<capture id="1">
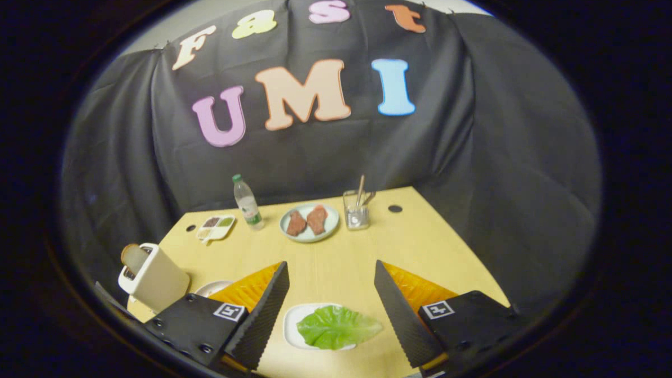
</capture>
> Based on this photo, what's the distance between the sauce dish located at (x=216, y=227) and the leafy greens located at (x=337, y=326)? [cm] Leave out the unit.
62.9
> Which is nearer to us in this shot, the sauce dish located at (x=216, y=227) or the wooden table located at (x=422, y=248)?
wooden table
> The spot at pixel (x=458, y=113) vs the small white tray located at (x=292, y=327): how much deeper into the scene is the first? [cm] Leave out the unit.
34.5
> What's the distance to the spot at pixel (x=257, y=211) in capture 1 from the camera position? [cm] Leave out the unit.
61.5
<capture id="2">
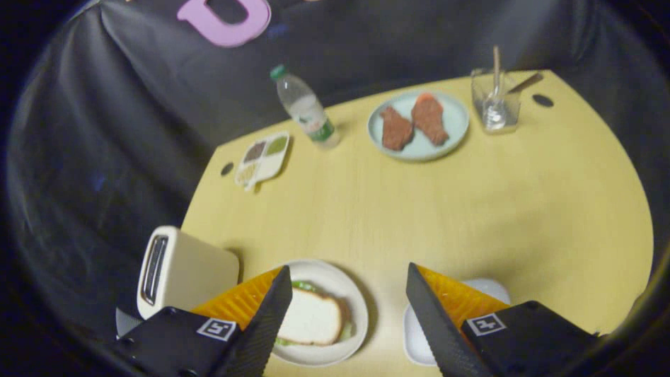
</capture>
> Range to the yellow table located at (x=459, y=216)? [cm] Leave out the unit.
30.5
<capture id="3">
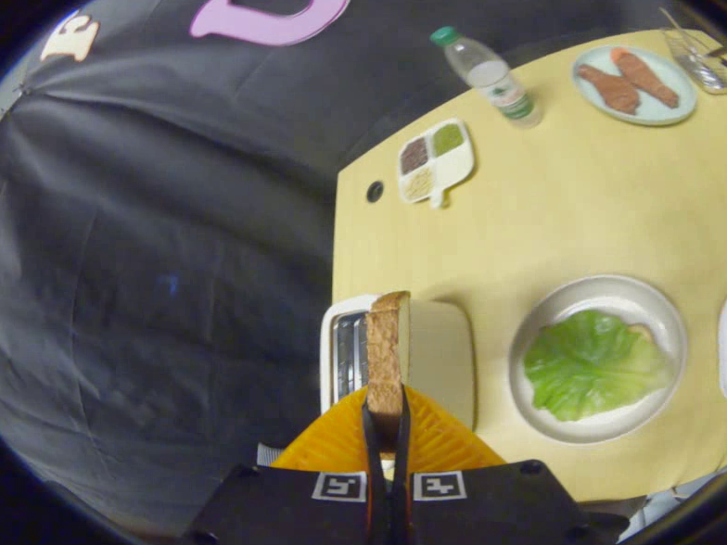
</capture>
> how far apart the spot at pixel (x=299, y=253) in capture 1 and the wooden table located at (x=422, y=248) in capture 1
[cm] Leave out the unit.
36.3
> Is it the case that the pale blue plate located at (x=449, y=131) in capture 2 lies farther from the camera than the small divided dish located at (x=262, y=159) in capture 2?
no
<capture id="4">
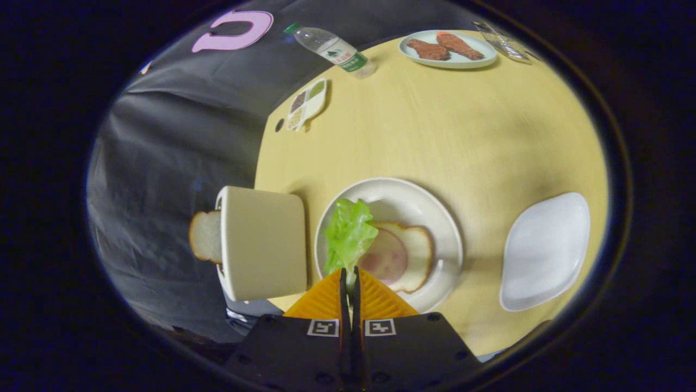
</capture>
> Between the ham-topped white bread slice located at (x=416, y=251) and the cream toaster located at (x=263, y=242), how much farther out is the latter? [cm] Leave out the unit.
7.6
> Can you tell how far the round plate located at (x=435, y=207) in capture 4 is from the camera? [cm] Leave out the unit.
18.0
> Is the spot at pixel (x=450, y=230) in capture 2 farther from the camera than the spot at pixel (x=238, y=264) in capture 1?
no
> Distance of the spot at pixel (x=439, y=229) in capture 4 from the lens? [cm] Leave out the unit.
17.9
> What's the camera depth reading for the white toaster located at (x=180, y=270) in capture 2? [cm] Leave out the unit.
29.3
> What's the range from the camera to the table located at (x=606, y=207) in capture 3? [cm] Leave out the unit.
27.2
